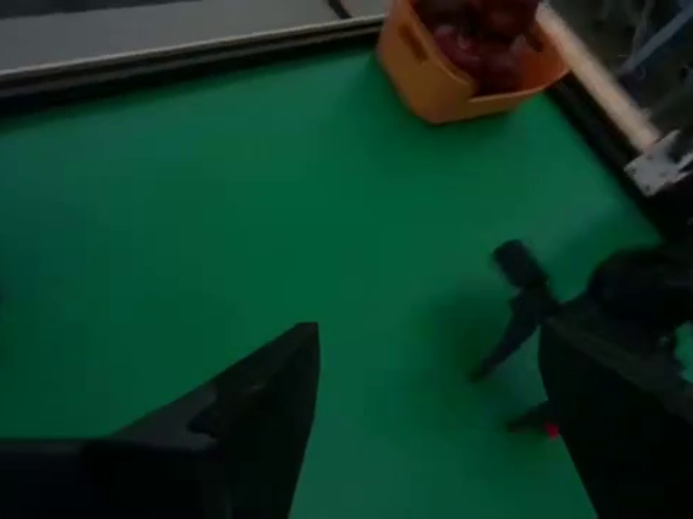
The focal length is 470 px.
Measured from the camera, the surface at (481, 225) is 18.5in away.
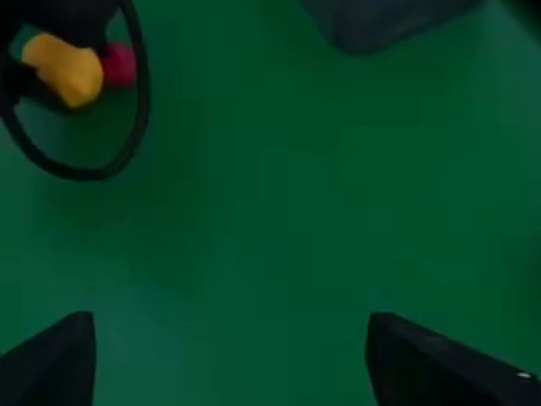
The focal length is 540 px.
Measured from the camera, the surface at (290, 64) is 16.2in away.
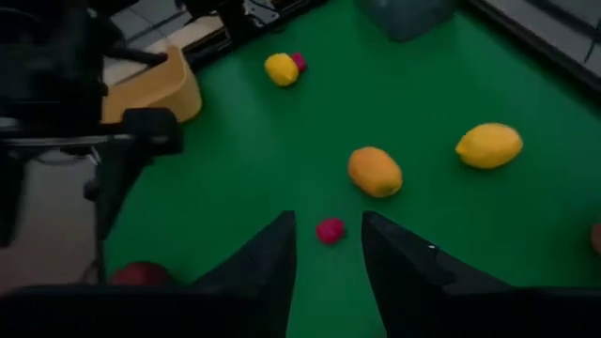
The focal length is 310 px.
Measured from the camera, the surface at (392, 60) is 20.0in away.
